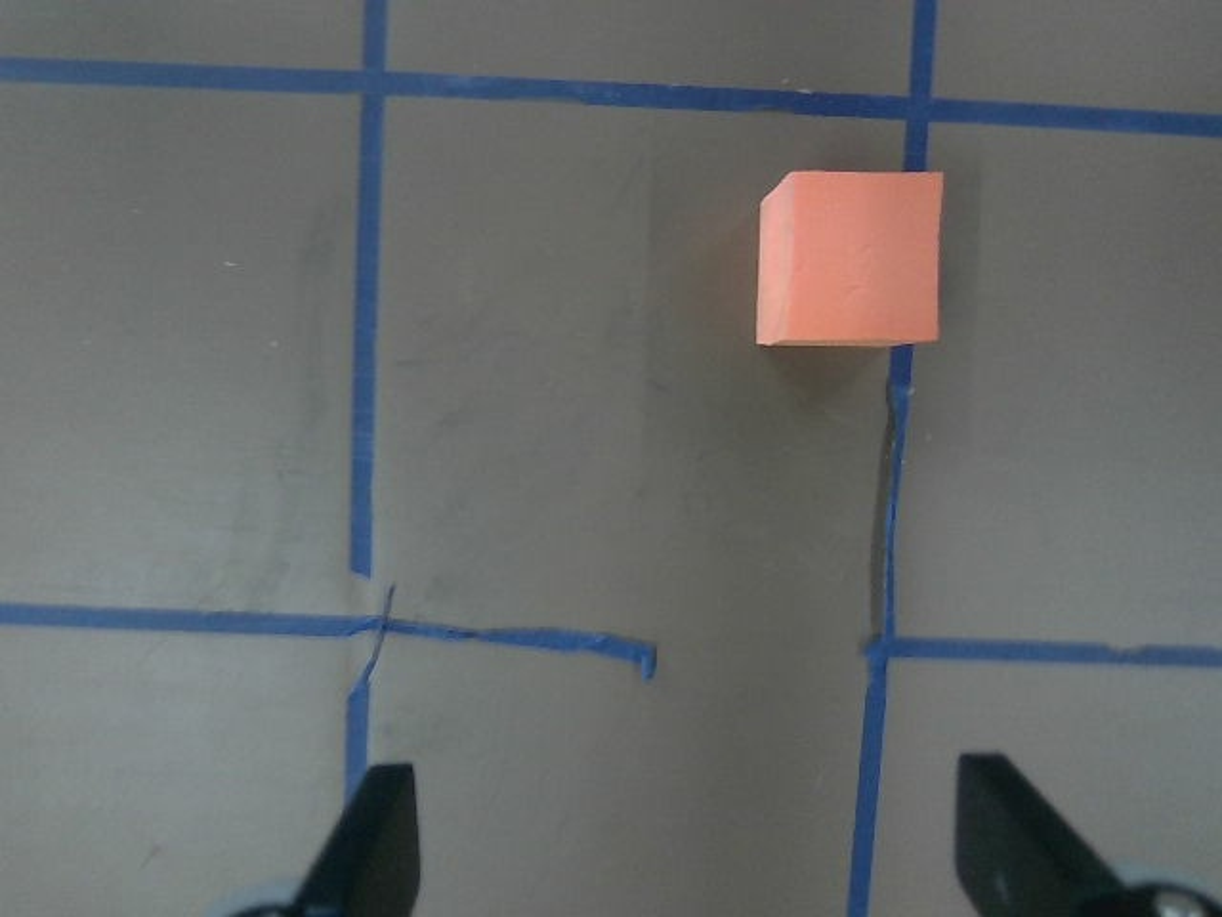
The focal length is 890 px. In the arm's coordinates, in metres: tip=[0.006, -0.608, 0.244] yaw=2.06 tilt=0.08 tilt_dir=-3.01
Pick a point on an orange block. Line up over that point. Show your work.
Orange block: at (846, 237)
Going straight down, the gripper lands at: (632, 571)
Gap right in the image ≈ 0.080 m
Gap up in the image ≈ 0.134 m
Image right, in the arm's axes = (cos(yaw), sin(yaw)) = (cos(2.06), sin(2.06)) = (-0.470, 0.883)
Image up, in the arm's axes = (-sin(yaw), cos(yaw)) = (-0.883, -0.470)
Move = gap right × image right + gap up × image up = 0.080 × (-0.470, 0.883) + 0.134 × (-0.883, -0.470) = (-0.156, 0.008) m
Goal = tip + move = (0.006, -0.608) + (-0.156, 0.008) = (-0.150, -0.600) m
Length of the move = √((-0.156)² + 0.008²) = 0.156 m
Lined up to begin with (within 0.02 m)? 0.156 ≥ 0.02, so no
